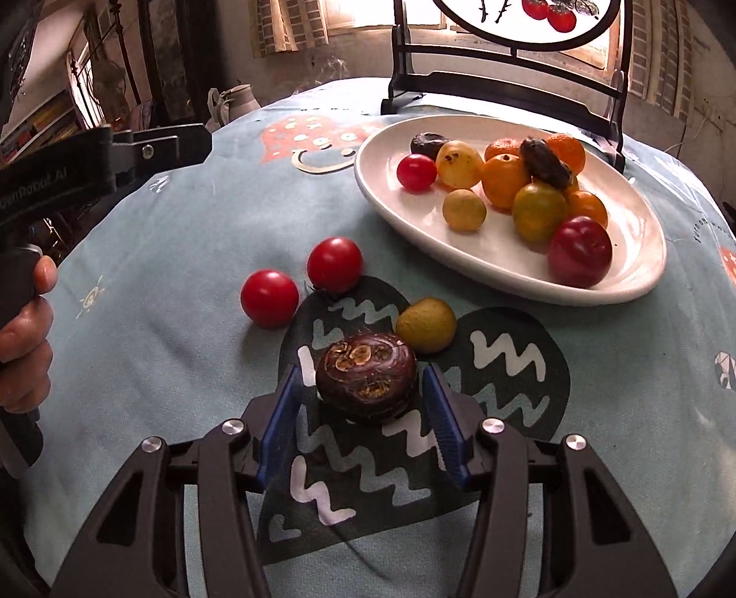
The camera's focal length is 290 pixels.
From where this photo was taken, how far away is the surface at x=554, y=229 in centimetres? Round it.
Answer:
about 14 cm
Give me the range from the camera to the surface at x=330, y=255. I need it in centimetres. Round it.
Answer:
about 15 cm
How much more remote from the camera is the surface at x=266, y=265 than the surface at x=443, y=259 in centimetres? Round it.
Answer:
about 4 cm
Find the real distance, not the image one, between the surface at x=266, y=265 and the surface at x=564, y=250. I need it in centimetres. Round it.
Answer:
about 18 cm
